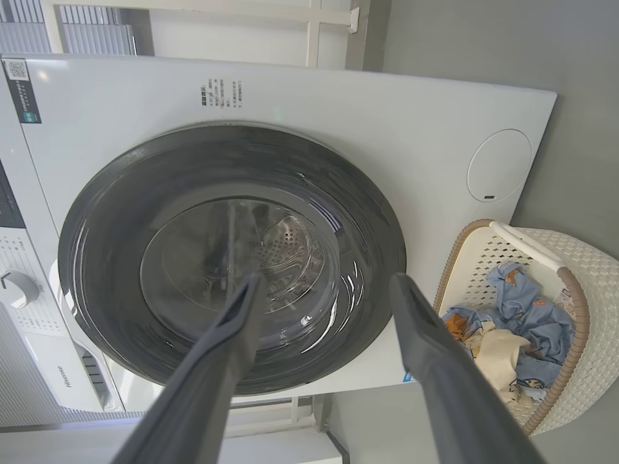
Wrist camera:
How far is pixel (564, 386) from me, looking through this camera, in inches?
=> about 11.4 in
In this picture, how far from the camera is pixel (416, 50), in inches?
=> about 30.9 in
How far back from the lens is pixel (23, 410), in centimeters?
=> about 177.4 cm
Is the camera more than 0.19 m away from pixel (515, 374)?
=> yes
